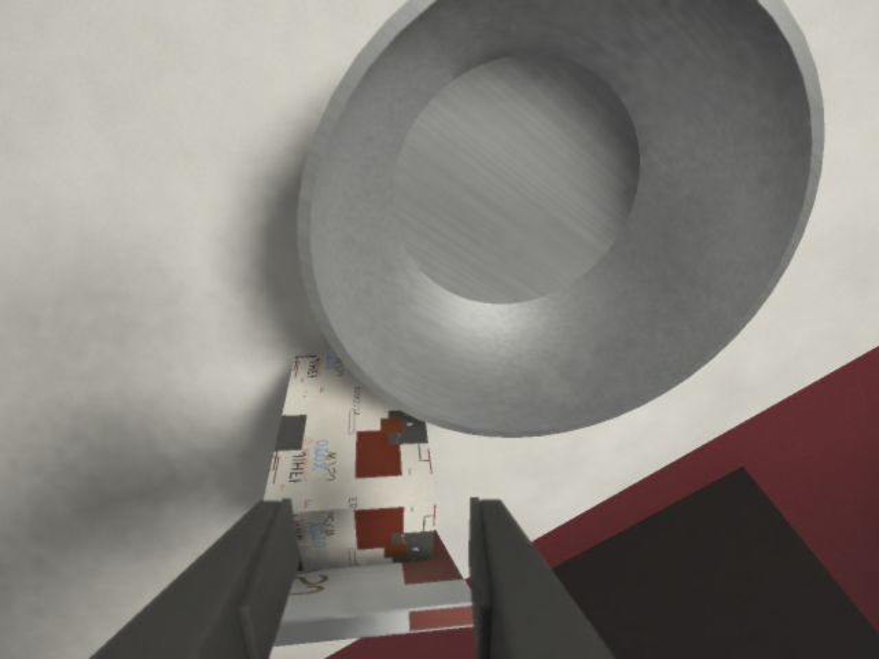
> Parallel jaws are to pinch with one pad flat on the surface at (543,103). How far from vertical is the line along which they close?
0 deg
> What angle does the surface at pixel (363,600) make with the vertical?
46 deg
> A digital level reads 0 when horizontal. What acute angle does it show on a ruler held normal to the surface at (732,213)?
21 deg
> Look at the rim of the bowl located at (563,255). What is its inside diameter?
131 mm
